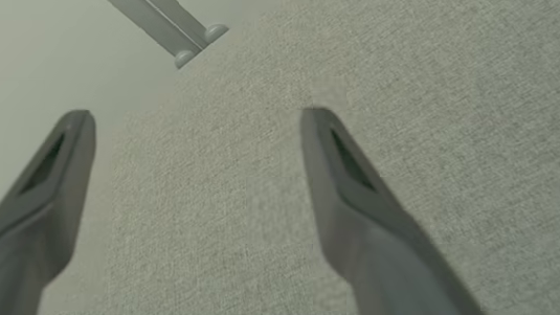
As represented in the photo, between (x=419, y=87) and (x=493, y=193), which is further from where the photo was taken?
(x=419, y=87)

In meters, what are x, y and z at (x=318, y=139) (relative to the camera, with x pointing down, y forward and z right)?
(-0.003, 0.100, 0.007)

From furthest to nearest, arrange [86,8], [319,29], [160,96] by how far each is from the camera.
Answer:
[86,8] > [160,96] > [319,29]

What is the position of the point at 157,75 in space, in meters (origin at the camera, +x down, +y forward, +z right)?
(-0.133, 0.833, -0.202)

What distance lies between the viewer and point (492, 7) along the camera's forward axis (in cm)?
26.1

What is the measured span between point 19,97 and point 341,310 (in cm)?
77.4

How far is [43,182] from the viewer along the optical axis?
8.5 centimetres

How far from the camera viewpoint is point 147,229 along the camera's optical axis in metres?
0.338

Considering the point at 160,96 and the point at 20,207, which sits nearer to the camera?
the point at 20,207

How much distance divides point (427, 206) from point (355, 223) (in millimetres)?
148

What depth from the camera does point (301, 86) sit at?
0.318 m

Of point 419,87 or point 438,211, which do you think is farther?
point 419,87

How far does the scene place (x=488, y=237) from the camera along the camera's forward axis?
0.207 m

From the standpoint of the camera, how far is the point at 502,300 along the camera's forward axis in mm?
195

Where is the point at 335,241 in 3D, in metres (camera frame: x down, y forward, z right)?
(0.014, 0.092, 0.009)

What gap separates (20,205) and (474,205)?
179 mm

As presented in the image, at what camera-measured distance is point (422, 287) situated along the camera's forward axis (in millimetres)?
76

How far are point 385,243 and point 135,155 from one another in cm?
35.3

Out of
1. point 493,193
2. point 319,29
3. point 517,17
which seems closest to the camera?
point 493,193

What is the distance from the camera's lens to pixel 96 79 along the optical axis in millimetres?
822

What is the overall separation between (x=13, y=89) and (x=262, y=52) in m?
0.617

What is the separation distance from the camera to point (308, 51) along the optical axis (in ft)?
1.095

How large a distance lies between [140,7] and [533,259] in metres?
0.681
